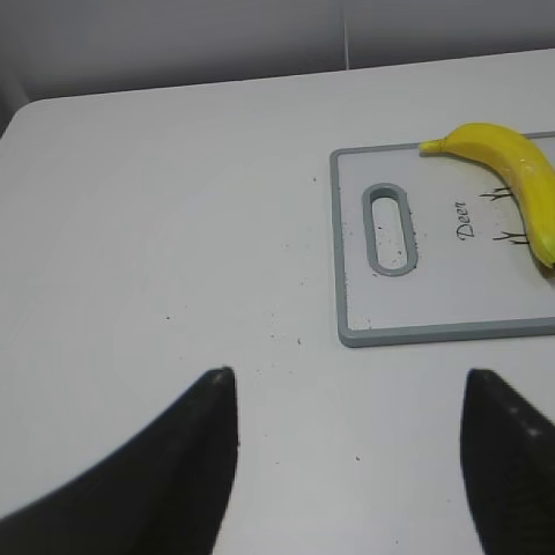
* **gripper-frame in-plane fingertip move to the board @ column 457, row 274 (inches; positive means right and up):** [3.5, -3.7]
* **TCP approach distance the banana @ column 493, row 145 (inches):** 15.9
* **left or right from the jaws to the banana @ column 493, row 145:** right
